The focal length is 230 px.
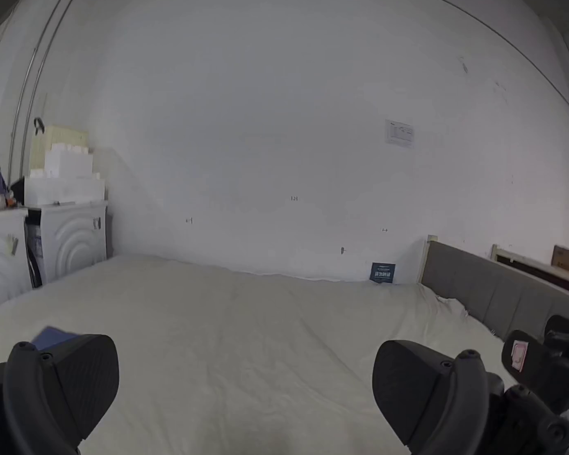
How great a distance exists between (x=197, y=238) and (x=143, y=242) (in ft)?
1.375

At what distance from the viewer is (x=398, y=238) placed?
4.725 feet

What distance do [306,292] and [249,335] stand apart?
1.541ft

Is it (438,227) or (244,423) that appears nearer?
(244,423)

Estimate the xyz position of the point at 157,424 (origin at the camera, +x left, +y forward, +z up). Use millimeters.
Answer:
(236, 304, -400)

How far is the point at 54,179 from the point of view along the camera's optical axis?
0.782 m

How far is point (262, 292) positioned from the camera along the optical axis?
3.445 feet

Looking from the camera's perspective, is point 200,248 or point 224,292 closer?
point 224,292

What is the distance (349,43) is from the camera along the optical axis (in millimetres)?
1266

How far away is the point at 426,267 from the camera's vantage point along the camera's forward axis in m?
1.334

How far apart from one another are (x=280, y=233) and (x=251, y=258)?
23.3 cm

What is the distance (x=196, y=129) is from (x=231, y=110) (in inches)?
10.11

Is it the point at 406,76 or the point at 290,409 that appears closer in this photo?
the point at 290,409

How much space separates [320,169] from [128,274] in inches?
48.27

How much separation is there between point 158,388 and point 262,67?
169.2 cm

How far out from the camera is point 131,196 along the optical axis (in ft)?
4.445

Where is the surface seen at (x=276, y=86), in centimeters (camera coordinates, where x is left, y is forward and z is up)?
(2.6, 130.6, 89.3)

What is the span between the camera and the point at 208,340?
0.635 m

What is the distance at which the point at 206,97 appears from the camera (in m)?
1.297

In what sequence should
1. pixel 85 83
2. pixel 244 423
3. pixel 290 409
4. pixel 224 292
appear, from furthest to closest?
pixel 85 83 > pixel 224 292 > pixel 290 409 > pixel 244 423

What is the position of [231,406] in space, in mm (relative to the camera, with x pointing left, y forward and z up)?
(104, 407, -400)

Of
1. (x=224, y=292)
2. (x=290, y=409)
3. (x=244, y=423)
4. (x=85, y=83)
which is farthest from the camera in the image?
(x=85, y=83)

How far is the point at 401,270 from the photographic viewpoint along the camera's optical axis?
1.464 meters
